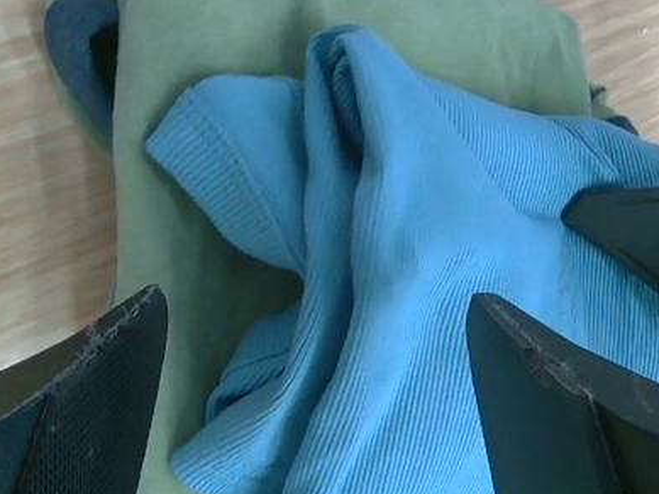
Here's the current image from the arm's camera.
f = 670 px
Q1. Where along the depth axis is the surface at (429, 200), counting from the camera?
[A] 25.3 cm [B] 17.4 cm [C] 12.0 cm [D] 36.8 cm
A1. [B] 17.4 cm

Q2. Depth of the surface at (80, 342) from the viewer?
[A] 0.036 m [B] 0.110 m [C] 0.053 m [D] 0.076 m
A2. [B] 0.110 m

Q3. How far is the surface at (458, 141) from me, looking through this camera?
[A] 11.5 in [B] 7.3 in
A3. [B] 7.3 in

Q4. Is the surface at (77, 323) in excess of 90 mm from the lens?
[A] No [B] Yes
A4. [B] Yes

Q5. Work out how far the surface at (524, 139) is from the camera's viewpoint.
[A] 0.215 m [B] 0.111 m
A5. [A] 0.215 m

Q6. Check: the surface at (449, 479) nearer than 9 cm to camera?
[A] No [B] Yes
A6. [A] No

